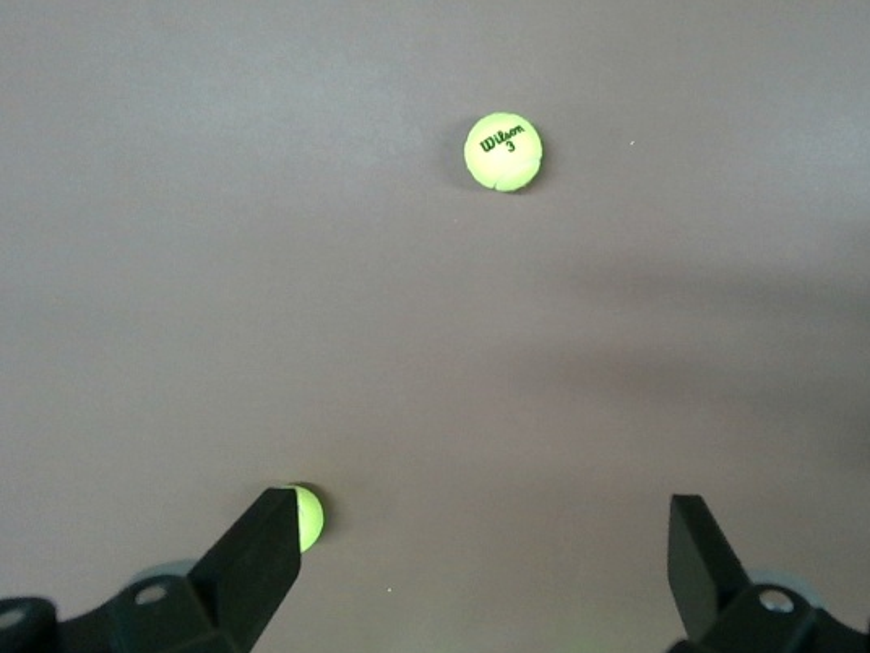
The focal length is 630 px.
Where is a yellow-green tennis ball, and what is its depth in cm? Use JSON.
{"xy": [505, 153], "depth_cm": 54.1}
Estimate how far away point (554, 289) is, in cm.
62.5
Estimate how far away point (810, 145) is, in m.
0.604
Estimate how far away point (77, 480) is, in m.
0.653
